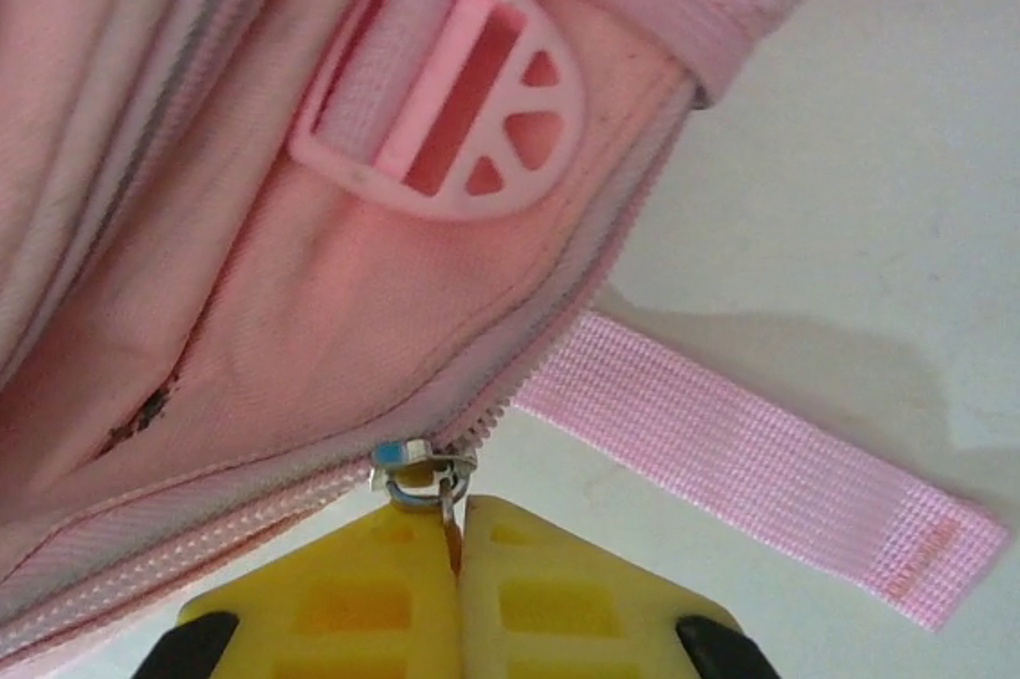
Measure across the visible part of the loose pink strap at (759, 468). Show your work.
Physical span ≈ 2.7 cm
Edge pixels: (730, 525), (789, 412)
Span in pixels = √((789 - 730)² + (525 - 412)²) = 127 px
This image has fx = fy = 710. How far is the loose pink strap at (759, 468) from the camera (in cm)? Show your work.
Distance = focal length × physical span / span in pixels = 710 × 2.7 / 127 = 15.1 cm
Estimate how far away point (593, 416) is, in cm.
14.8
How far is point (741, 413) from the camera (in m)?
0.142
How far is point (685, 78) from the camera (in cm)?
8.4
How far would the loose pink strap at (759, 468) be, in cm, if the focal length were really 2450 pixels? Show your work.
Distance = focal length × physical span / span in pixels = 2450 × 2.7 / 127 = 52.1 cm
